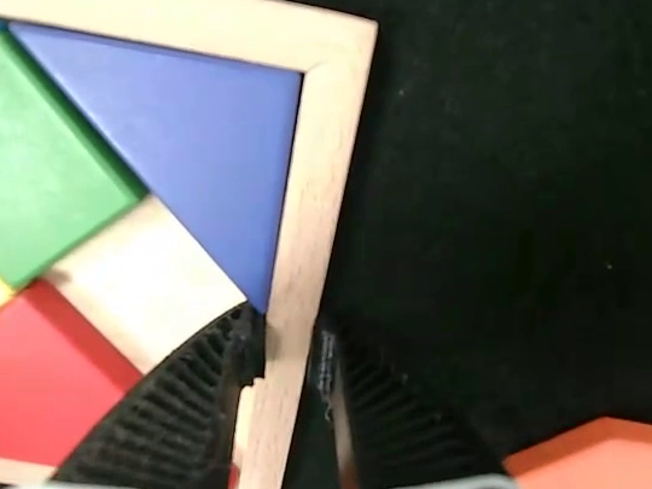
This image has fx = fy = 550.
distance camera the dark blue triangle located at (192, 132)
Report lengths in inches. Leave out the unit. 4.0
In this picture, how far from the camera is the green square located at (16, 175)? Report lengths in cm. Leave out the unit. 10.4
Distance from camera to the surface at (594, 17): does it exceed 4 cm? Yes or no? yes
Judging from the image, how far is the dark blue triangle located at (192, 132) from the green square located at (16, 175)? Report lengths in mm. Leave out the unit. 35
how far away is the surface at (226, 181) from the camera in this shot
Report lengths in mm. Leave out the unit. 105
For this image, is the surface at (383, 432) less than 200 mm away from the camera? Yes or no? yes
